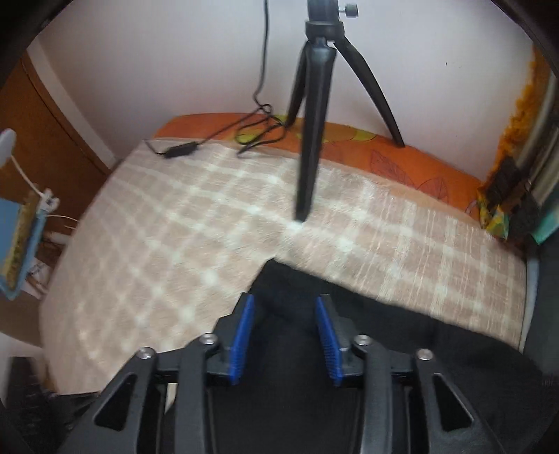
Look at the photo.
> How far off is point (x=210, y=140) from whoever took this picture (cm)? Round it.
30 centimeters.
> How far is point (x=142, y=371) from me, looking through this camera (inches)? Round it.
2 inches.
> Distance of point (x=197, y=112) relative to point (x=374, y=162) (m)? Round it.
0.39 meters.
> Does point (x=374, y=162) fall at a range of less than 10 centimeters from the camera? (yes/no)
No.
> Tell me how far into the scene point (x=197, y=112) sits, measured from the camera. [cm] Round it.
40 centimeters.
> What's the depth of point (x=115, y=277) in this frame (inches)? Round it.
8 inches.
